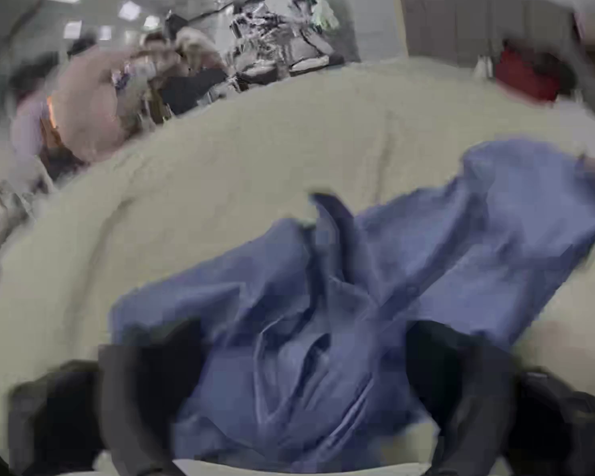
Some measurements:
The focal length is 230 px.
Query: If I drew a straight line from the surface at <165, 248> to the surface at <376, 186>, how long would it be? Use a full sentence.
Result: The surface at <165, 248> and the surface at <376, 186> are 20.2 cm apart.
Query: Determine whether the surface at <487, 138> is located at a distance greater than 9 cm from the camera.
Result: Yep
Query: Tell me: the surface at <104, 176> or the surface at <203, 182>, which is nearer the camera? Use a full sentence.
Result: Measured from the camera, the closer of the surface at <104, 176> and the surface at <203, 182> is the surface at <203, 182>.
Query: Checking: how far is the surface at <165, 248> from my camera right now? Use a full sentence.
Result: The surface at <165, 248> is at a depth of 18.9 cm.
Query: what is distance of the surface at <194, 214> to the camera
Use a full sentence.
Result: In camera coordinates, the surface at <194, 214> has a depth of 21.6 cm.
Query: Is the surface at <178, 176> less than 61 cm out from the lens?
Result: Yep
